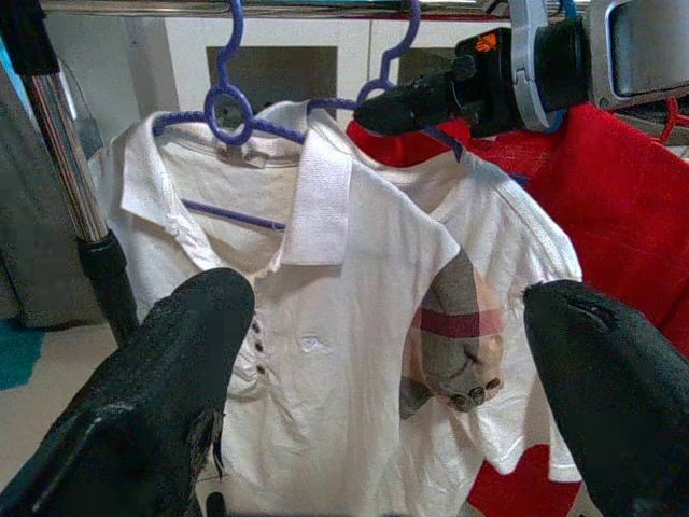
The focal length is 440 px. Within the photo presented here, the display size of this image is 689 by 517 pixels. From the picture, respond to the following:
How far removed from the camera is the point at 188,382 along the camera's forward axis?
7.0 cm

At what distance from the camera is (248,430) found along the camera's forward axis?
1.683 feet

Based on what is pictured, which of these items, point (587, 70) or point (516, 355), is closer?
point (587, 70)

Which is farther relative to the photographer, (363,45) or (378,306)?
(363,45)

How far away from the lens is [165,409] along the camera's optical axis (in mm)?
64

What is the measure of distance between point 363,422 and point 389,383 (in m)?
0.07

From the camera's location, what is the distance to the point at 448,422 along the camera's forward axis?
0.41m

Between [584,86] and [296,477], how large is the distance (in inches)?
19.23

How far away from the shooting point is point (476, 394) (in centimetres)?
32.3

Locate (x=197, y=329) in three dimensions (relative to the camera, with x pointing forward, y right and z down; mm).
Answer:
(74, -26, 12)

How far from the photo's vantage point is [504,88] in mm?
254

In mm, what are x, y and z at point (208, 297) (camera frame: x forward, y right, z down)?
(82, -27, 8)

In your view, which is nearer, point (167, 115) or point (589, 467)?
point (589, 467)

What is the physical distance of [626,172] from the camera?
36.5 cm

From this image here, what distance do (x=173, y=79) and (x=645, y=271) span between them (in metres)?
0.76

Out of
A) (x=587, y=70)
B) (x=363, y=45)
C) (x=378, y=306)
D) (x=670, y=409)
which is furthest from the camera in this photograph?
(x=363, y=45)

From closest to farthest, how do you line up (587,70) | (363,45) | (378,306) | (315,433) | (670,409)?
(670,409)
(587,70)
(378,306)
(315,433)
(363,45)

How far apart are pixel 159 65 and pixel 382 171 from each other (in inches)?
25.34

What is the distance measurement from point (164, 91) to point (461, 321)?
0.79 meters

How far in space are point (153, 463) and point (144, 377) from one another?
1.3cm

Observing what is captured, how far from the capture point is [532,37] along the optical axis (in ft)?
0.79

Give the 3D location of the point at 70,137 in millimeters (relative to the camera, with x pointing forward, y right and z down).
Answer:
(290, -188, -80)

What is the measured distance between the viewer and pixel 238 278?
99 millimetres
